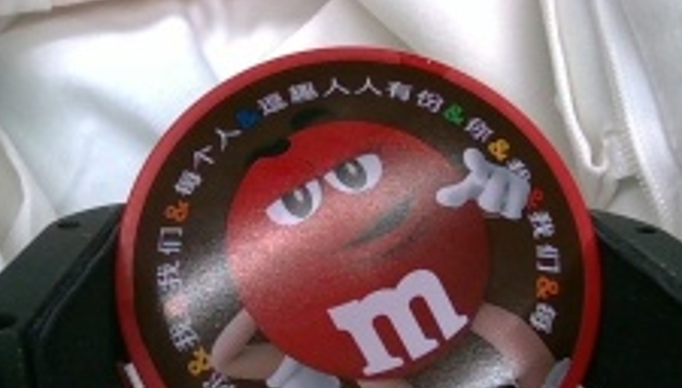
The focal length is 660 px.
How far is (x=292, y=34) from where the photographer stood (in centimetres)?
23.6

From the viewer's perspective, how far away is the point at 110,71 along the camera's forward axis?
22.1 cm

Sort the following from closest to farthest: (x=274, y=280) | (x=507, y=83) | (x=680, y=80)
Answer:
(x=274, y=280), (x=680, y=80), (x=507, y=83)

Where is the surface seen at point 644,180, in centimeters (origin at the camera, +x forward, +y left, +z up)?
(15.4, -6.9, 0.3)

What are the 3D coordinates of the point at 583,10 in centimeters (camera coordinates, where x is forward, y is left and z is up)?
(18.1, -6.3, 4.8)

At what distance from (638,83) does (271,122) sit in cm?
10.3

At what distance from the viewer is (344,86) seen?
0.327 feet

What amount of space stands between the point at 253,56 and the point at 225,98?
0.463 feet

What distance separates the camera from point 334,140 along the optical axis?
96 mm

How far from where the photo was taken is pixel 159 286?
8.8cm

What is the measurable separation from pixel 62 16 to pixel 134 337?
178 millimetres

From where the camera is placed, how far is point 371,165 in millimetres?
95

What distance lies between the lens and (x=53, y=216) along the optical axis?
205 millimetres

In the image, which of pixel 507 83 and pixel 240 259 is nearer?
pixel 240 259

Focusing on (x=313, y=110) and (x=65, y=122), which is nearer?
(x=313, y=110)

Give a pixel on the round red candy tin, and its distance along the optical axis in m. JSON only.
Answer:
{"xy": [359, 280], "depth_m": 0.089}

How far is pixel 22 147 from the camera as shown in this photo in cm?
21.9

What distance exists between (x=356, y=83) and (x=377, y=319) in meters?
0.04
